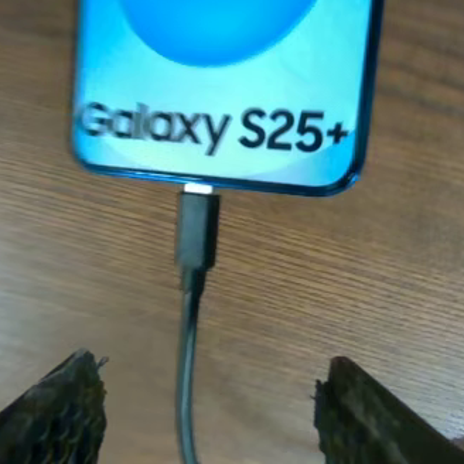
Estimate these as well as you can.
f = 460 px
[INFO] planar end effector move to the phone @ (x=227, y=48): Right by 0.3 cm, then up by 6.1 cm
